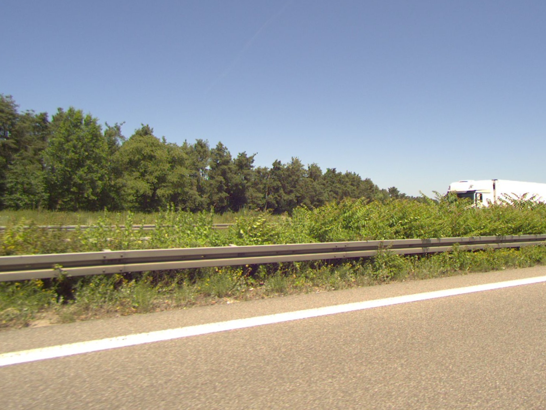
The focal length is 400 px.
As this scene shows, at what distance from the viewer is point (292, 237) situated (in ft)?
23.9

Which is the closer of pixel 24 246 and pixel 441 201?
pixel 24 246

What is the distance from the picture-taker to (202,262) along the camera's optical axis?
6248 mm

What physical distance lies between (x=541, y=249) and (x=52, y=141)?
6044 cm

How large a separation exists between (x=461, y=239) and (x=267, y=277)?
549cm

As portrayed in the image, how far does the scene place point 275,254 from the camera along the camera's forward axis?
22.6ft

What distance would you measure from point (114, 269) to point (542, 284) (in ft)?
24.2

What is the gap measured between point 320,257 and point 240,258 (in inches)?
76.0

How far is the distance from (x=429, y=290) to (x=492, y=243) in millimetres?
4568

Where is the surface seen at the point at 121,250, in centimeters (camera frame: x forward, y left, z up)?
(565, 212, -62)

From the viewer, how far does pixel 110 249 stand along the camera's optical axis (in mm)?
5573

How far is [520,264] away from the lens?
9.32 meters

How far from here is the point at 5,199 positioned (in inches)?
2127

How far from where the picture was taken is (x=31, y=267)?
5148mm

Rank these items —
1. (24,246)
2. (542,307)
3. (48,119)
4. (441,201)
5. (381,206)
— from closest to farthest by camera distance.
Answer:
1. (24,246)
2. (542,307)
3. (381,206)
4. (441,201)
5. (48,119)

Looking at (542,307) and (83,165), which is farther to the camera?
(83,165)

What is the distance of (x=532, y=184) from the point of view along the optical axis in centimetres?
3373

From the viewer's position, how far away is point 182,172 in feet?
204

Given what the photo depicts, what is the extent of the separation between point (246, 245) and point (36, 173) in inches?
2470

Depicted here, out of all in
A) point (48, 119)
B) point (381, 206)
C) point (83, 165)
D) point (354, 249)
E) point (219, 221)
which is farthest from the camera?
point (48, 119)

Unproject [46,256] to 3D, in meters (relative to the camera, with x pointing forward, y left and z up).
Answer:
(5.16, 2.89, -0.63)

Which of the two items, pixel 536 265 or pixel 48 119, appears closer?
pixel 536 265

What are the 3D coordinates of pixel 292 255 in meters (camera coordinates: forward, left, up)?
(7.04, -0.35, -0.86)
